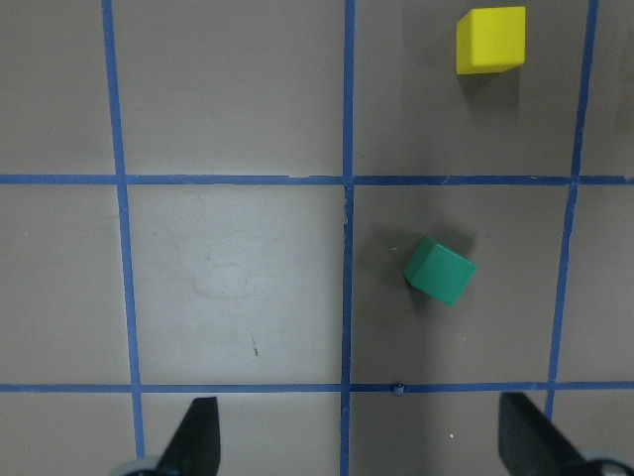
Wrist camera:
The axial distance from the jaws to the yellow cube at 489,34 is 0.281 m.
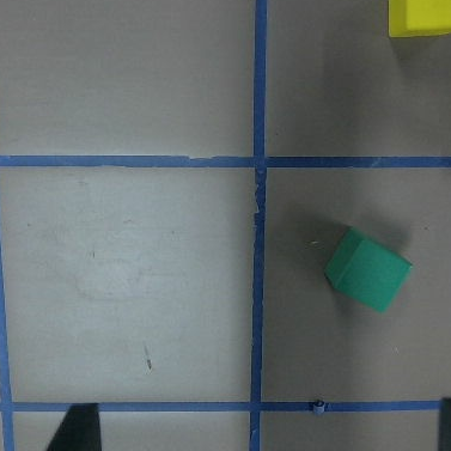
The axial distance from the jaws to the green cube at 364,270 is 0.299 m.
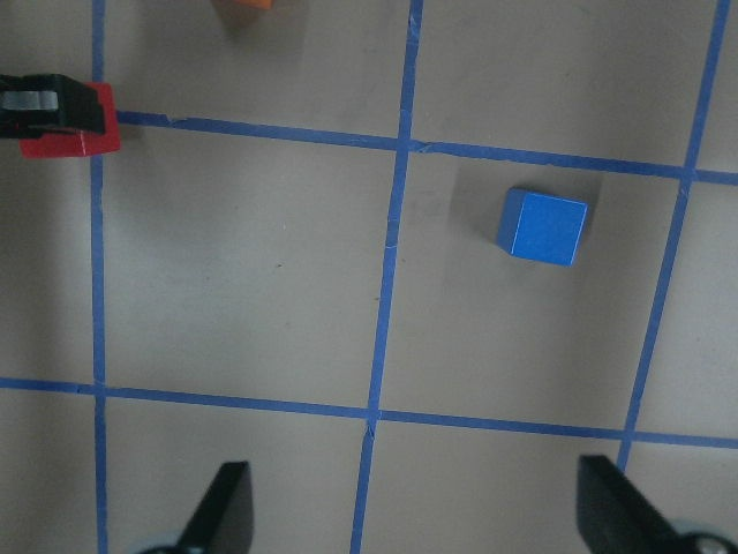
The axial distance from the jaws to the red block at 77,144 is 0.205 m.
